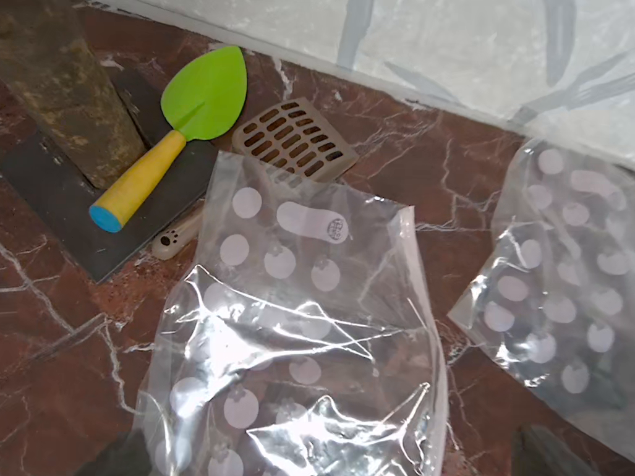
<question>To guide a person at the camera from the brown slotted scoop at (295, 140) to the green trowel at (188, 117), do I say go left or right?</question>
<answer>Left.</answer>
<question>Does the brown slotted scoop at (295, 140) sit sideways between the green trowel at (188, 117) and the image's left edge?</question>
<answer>No.</answer>
